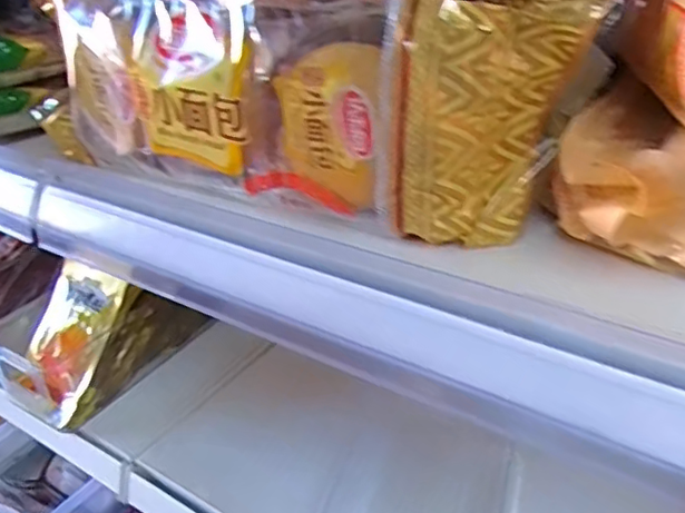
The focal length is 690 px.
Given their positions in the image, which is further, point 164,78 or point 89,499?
point 89,499

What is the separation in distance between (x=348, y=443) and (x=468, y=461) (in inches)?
3.68

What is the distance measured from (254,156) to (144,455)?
32.1 cm

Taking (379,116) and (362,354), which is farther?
(362,354)

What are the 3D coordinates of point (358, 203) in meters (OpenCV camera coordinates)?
(0.006, -0.023, 0.302)

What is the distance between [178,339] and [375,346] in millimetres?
368

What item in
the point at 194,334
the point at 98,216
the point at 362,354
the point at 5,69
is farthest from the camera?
the point at 194,334

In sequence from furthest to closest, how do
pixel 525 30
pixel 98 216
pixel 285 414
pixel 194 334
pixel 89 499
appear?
1. pixel 89 499
2. pixel 194 334
3. pixel 285 414
4. pixel 98 216
5. pixel 525 30

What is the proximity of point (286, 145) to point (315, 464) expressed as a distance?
0.994 ft

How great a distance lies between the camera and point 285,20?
28.2 cm

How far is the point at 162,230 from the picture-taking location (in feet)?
1.163

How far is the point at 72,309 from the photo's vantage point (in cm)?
59.4

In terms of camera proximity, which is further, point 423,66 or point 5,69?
point 5,69

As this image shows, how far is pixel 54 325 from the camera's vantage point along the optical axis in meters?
0.602

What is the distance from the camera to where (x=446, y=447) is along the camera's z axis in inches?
21.51

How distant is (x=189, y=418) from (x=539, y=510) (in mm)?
281

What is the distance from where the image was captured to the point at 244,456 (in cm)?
53.5

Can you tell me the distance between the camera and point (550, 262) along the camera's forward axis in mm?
313

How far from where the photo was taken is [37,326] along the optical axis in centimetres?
60.8

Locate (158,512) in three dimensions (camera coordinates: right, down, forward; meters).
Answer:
(-0.140, 0.195, 0.509)

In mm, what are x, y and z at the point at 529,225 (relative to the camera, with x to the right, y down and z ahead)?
(83, -14, 318)

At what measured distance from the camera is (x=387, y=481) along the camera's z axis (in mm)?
513

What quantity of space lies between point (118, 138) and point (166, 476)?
0.909 ft
